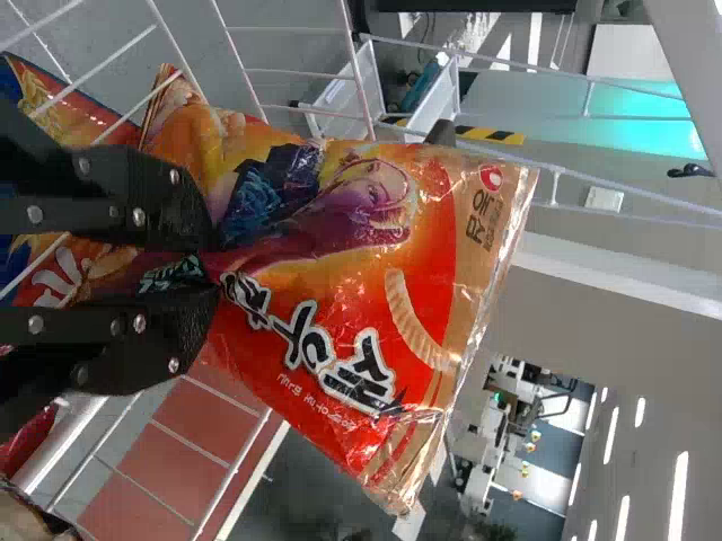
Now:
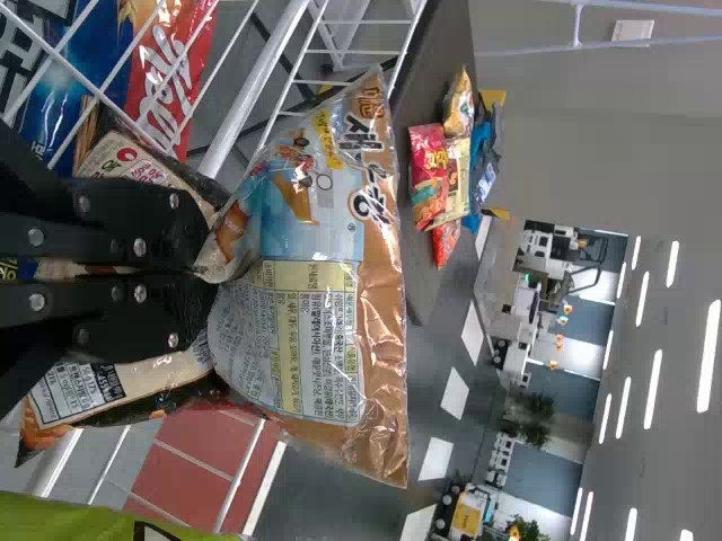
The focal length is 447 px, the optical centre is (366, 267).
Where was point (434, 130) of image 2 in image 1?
hidden
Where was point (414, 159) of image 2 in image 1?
hidden
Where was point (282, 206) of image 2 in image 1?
moved
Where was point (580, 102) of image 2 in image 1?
hidden
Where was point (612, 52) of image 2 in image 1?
[585, 213]
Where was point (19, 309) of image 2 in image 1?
on the gripper
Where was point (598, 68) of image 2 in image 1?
[572, 225]
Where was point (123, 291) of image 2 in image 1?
on the gripper
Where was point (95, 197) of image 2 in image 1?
on the gripper
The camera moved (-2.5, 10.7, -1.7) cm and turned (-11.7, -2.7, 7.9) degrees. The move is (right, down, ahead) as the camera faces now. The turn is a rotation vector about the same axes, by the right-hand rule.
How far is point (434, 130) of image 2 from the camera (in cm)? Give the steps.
In image 1: hidden, so can't triangulate
Depth ~ 106.7 cm
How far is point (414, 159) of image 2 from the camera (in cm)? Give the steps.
In image 1: hidden, so can't triangulate
Depth ~ 101.2 cm
